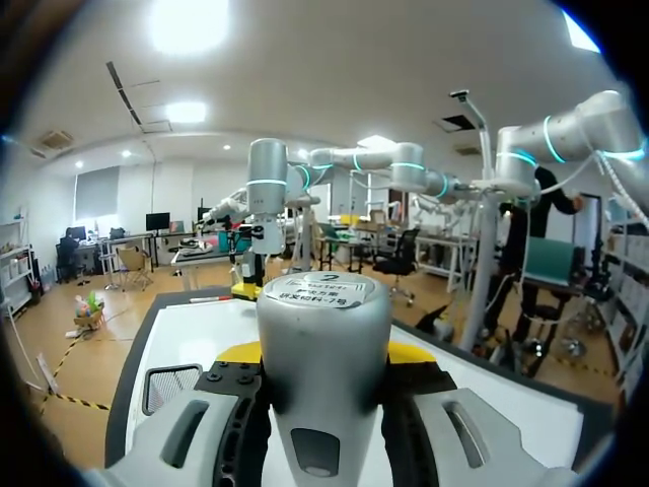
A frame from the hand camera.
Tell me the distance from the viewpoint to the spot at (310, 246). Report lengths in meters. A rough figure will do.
2.53 meters

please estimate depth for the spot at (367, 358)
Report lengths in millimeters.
66 millimeters

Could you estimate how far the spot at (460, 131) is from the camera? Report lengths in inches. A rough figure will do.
107 inches

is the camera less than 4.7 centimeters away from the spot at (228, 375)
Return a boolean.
false

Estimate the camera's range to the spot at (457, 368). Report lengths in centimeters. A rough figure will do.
31 centimeters

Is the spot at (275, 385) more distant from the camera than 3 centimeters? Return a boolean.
true

